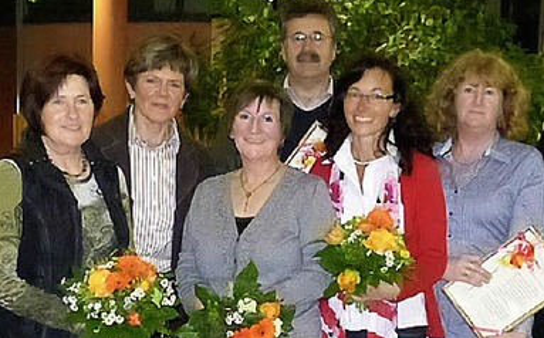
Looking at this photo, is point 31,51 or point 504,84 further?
point 31,51

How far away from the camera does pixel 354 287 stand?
2.63 m

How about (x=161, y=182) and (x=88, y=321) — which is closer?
(x=88, y=321)

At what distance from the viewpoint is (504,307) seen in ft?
9.45

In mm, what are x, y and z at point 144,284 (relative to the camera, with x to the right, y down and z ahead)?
(-361, 327, 2462)

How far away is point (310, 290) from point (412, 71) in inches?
90.3

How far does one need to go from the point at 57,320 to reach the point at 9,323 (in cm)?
18

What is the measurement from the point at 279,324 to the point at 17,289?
0.76 meters

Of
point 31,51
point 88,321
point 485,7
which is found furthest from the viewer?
point 31,51

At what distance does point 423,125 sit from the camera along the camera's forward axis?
9.91ft

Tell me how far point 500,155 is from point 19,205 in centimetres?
160

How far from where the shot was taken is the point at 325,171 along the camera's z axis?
3041mm

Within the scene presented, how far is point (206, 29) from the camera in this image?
433 inches

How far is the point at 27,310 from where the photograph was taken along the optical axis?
2.50m

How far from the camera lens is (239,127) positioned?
2.90m

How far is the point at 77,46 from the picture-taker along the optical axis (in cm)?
1192

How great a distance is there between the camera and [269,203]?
279 cm

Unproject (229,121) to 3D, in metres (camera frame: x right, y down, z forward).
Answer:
(-0.15, -0.16, 2.99)

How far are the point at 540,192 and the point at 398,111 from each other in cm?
54

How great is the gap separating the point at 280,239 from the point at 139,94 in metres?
0.81

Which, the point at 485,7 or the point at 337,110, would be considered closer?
the point at 337,110

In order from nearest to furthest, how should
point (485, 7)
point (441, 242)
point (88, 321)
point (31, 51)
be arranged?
point (88, 321), point (441, 242), point (485, 7), point (31, 51)

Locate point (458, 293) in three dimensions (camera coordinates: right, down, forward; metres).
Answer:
(0.61, 0.41, 2.93)
